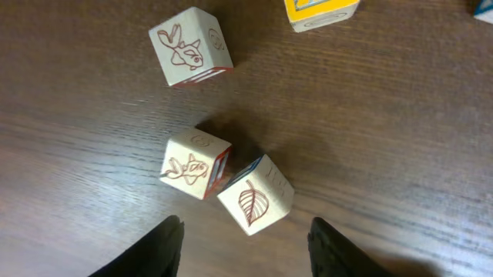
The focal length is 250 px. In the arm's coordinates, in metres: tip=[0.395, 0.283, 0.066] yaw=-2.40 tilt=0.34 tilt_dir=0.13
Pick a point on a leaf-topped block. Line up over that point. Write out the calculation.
Leaf-topped block: at (256, 195)
Spot straight below the gripper: (267, 184)
Error right in the picture ~ -0.006 m
Error up in the picture ~ -0.007 m
Picture right, in the arm's axes = (cos(yaw), sin(yaw)) = (cos(-2.40), sin(-2.40)) = (-0.737, -0.675)
Picture up, in the arm's axes = (-sin(yaw), cos(yaw)) = (0.675, -0.737)
Move = error right * picture right + error up * picture up = -0.006 * (-0.737, -0.675) + (-0.007) * (0.675, -0.737) = (0.000, 0.009) m
Target = tip + move = (0.395, 0.283) + (0.000, 0.009) = (0.395, 0.292) m
Distance to move = sqrt(0.000**2 + 0.009**2) = 0.009 m
Lined up before moving (within 0.02 m)? 0.009 < 0.02, so yes
